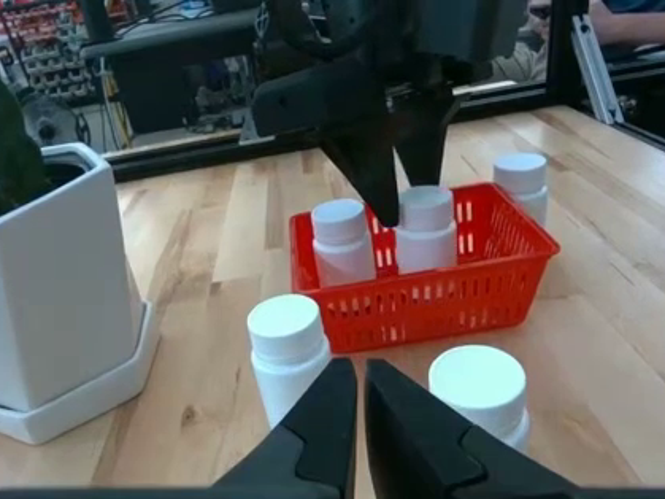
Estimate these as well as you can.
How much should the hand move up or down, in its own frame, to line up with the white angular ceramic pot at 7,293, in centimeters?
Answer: down: 3.6
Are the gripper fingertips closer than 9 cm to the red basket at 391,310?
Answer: No.
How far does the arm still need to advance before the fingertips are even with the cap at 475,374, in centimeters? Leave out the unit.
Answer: 8.6
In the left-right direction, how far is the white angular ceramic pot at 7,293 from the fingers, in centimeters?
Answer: left: 17.0
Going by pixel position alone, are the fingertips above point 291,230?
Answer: No.
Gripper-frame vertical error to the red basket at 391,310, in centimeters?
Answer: down: 6.4
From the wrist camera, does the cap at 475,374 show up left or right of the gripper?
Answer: right
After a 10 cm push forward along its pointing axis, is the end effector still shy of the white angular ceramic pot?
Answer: Yes.
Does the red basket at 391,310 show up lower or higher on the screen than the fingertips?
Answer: Higher.
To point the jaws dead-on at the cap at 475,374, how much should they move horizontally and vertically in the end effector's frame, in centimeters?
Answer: right: 5.5; down: 4.6
